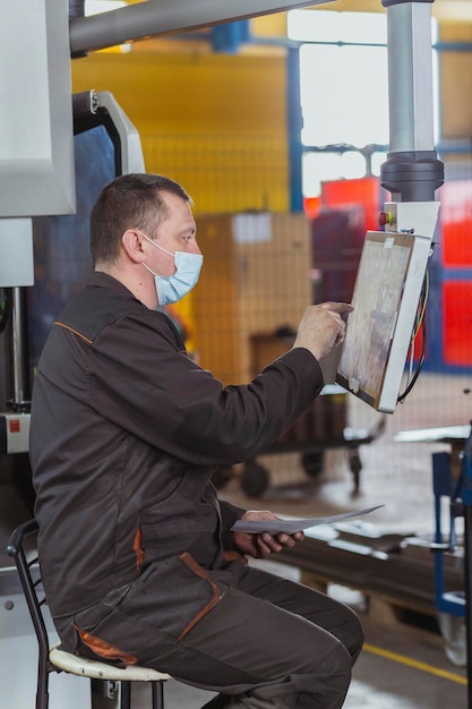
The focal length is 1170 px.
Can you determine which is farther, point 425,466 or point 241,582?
point 425,466

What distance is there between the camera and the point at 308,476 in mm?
8117

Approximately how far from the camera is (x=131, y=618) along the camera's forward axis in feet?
7.36

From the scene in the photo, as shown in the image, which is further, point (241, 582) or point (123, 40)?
point (123, 40)

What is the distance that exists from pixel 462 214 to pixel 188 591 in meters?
9.45

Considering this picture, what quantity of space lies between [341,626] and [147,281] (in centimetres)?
88

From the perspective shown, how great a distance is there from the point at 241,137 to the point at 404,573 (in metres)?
6.54

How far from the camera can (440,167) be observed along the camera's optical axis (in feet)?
7.55

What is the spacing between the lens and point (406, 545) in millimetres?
5055

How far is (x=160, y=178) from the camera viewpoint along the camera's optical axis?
245 cm

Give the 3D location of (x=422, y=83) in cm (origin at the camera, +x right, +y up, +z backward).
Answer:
(36, 53, -228)

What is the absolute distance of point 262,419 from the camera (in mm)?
2281

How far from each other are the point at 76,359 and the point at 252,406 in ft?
1.17

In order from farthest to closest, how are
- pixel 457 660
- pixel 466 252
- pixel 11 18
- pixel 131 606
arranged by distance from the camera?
1. pixel 466 252
2. pixel 457 660
3. pixel 11 18
4. pixel 131 606

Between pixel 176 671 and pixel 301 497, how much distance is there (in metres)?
5.17

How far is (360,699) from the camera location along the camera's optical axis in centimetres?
398

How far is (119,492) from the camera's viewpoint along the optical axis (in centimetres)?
226

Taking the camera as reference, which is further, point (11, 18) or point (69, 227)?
point (69, 227)

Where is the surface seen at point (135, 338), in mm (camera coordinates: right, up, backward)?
(-194, 32, -2268)

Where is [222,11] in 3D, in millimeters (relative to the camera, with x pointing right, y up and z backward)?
(-35, 873, -2994)

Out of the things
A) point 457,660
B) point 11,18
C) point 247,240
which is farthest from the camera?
point 247,240

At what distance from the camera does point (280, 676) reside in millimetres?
2258

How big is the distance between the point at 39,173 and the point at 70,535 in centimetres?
101
